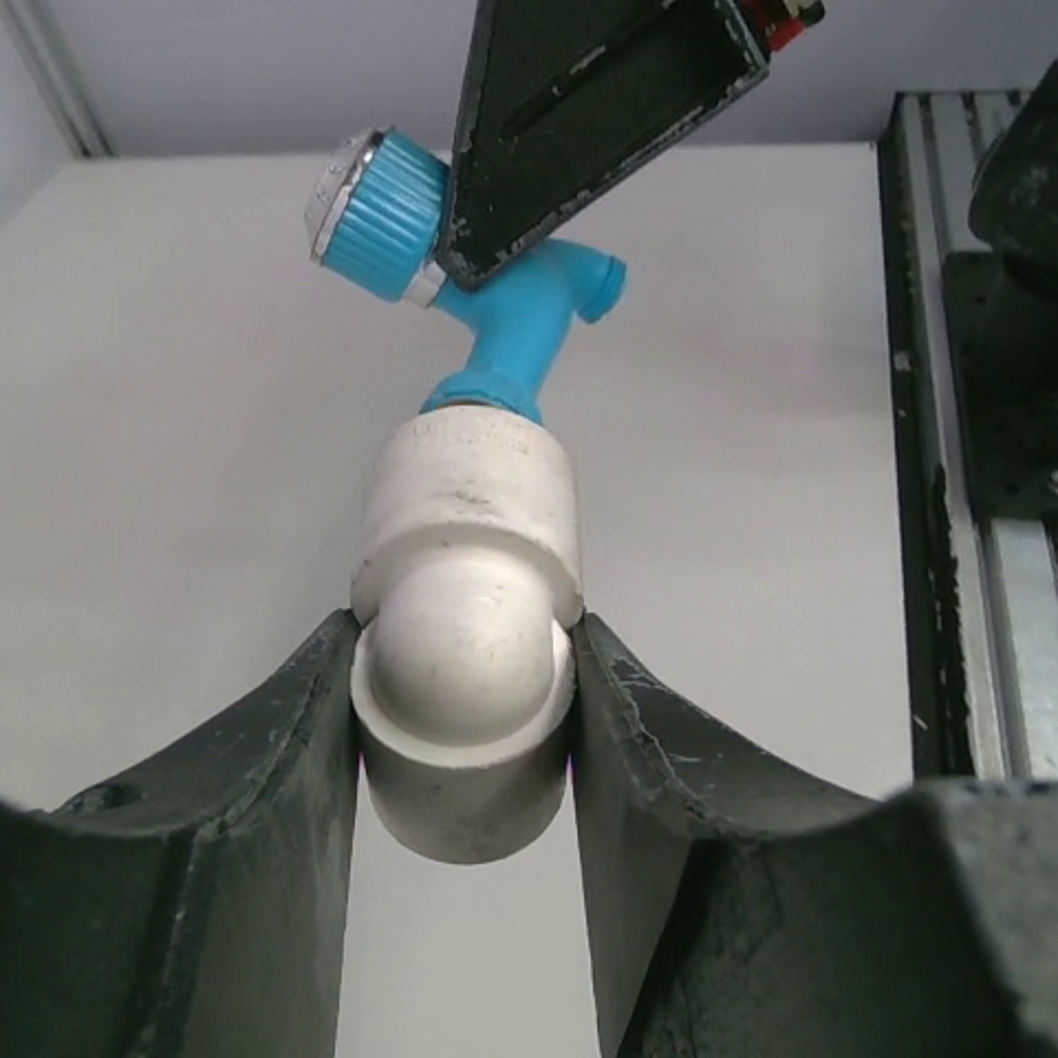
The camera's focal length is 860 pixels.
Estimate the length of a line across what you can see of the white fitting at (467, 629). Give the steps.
Actual size ~ 6.9 cm
Edges: (467, 406), (467, 862)
Apparent size = 862 - 406 = 456 px
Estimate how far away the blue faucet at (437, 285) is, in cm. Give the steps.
Actual size ~ 6.9 cm
Edges: (306, 211), (557, 354)
Apparent size = sqrt((557 - 306)**2 + (354 - 211)**2) = 289 px
Distance = focal length * actual size / apparent size = 860 * 6.9 / 289 = 20.5 cm
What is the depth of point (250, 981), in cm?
6.9
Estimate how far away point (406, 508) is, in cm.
12.6
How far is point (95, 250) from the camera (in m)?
0.675
